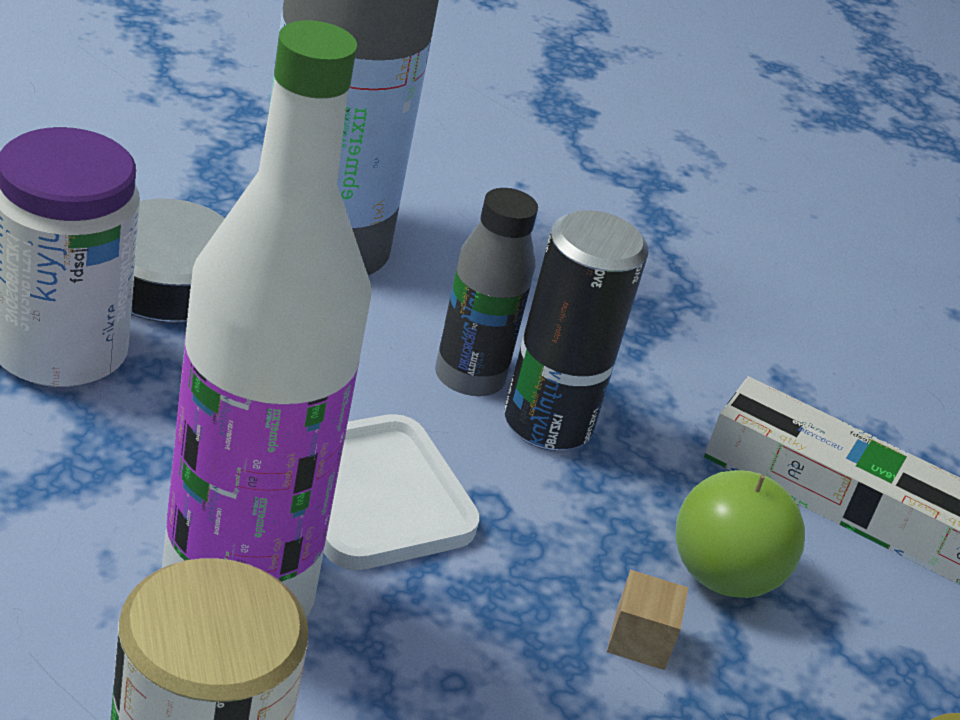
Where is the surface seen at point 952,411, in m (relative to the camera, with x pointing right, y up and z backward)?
(0.297, -0.032, -1.048)

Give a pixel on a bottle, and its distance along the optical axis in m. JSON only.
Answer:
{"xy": [489, 295], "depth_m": 0.925}

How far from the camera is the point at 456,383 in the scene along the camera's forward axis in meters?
0.966

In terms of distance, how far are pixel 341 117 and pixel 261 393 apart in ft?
0.404

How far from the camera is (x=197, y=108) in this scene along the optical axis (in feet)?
3.806

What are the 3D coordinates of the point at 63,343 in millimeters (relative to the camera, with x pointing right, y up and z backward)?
(-220, 9, -881)

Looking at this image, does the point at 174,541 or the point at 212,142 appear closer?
the point at 174,541

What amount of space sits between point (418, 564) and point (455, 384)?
14.6 cm

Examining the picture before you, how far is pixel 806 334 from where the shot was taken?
1.084m

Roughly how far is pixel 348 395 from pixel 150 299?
0.266 metres

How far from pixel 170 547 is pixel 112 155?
8.57 inches

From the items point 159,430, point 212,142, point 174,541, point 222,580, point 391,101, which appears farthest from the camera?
point 212,142

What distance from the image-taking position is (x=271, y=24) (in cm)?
127.6

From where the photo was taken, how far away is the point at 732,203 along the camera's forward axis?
119.7 centimetres

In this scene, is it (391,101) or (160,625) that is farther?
(391,101)

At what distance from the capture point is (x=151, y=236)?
3.188 ft

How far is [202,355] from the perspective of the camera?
0.699 meters

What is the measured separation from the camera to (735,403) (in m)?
0.952
